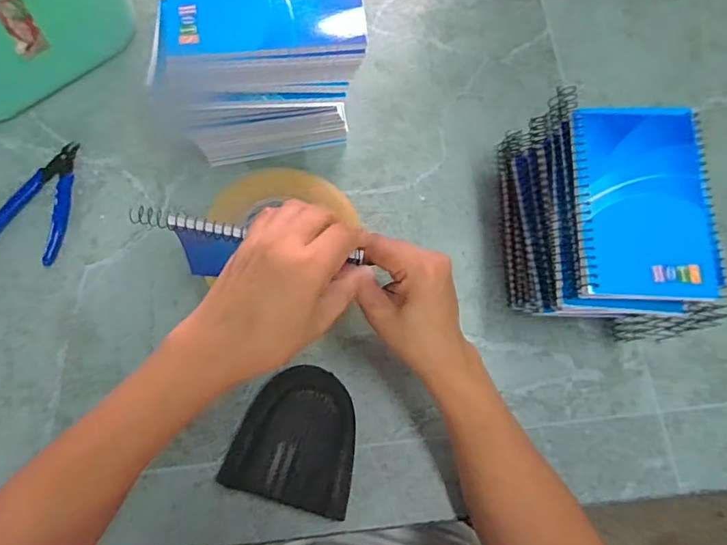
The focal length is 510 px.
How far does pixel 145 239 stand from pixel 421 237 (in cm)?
25.2

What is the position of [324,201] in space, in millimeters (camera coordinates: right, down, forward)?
(-34, -57, 415)

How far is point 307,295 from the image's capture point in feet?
0.884

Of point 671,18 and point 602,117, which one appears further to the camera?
point 671,18

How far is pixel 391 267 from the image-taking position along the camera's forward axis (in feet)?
1.106

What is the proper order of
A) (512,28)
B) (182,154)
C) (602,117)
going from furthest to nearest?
(512,28)
(182,154)
(602,117)

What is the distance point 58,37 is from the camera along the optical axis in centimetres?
43.8

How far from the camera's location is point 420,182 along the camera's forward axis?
49.1 centimetres

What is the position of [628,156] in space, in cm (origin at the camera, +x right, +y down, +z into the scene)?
(17.6, -7.7, 37.1)

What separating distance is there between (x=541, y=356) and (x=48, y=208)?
467mm

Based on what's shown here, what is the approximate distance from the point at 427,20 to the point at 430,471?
43.4cm

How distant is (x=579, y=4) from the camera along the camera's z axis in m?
0.561

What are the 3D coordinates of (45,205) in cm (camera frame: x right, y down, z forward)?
(-30.1, -6.3, 45.1)

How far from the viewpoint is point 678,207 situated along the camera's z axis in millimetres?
366

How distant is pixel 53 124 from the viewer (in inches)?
18.83

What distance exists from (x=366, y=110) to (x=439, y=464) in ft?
1.082

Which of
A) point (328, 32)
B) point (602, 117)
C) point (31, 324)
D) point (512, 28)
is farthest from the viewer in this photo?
point (512, 28)

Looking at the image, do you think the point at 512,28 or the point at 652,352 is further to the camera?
the point at 512,28

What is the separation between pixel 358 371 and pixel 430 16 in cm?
36.6

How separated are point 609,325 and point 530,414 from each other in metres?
0.103

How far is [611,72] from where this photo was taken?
0.540 m

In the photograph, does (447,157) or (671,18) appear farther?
(671,18)

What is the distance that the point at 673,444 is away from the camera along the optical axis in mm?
446
